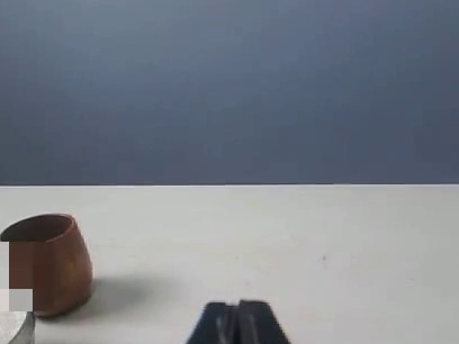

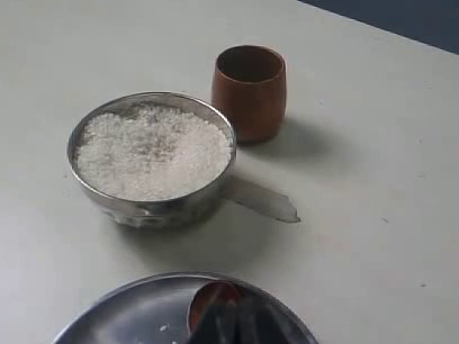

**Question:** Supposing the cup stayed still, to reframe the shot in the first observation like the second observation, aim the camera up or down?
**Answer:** Down

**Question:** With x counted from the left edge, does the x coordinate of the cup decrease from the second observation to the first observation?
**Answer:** Yes

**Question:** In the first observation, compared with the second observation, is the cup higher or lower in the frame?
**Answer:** Lower

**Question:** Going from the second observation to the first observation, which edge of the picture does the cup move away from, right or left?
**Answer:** Right

